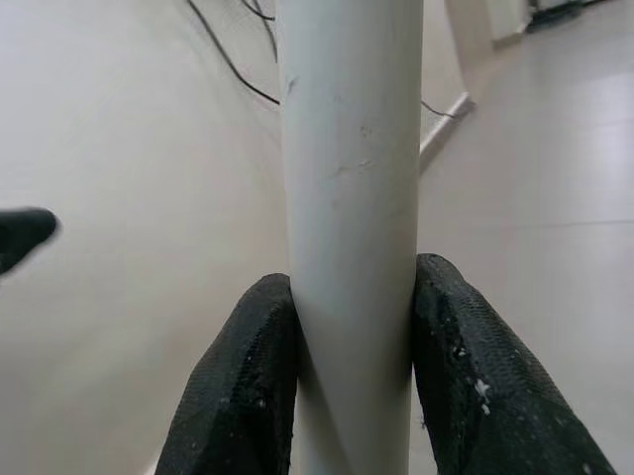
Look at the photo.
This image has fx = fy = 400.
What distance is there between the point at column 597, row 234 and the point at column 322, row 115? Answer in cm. 96.5 centimetres
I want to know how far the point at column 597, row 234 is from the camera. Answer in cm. 83.5 centimetres
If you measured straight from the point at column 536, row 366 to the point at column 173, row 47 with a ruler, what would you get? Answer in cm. 71.9 centimetres
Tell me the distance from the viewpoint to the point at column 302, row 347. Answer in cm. 8.3 centimetres
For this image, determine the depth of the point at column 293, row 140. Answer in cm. 7.4 centimetres
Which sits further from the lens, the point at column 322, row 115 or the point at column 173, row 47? The point at column 173, row 47
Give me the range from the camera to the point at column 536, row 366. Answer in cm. 6.1 centimetres
